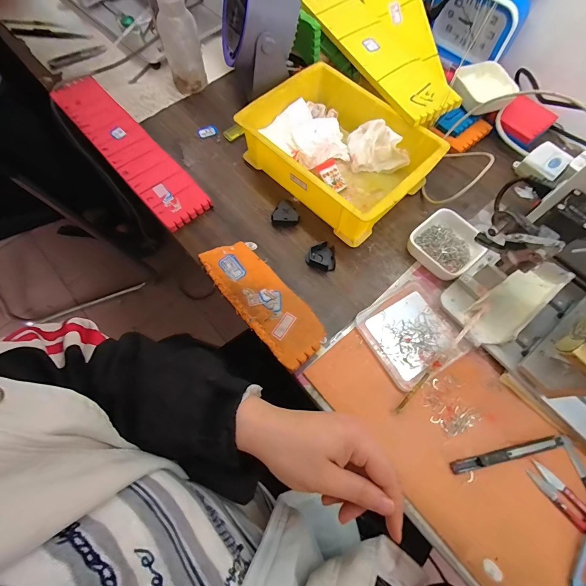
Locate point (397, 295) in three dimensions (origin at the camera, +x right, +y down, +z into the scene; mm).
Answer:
(134, 4, 412)

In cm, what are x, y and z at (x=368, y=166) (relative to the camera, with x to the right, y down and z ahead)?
(11.6, -19.3, 48.6)

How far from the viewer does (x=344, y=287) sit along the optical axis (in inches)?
16.63

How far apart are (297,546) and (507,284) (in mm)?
367

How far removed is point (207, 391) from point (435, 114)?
44.8 cm

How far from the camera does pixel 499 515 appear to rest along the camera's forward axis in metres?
0.323

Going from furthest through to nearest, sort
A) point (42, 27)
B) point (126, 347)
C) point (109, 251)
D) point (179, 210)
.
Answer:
point (109, 251)
point (42, 27)
point (179, 210)
point (126, 347)

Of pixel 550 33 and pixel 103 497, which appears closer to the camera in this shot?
pixel 103 497

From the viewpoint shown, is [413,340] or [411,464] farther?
[413,340]

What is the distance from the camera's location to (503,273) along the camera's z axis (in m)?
0.363

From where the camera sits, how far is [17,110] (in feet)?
2.143

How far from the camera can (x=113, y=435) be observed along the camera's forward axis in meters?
0.252

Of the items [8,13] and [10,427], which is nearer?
[10,427]

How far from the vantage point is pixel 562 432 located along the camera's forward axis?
35.2 cm

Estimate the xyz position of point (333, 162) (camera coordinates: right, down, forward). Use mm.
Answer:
(61, -196, 479)

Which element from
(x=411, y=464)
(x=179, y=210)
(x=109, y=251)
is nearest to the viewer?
(x=411, y=464)

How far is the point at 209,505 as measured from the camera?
0.905 feet

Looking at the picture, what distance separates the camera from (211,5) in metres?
0.641

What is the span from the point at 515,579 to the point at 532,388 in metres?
0.183

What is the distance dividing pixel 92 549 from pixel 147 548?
1.33 inches

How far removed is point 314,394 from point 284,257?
0.611 feet

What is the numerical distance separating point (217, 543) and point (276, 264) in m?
0.303

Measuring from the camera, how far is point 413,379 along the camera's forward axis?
1.221 ft
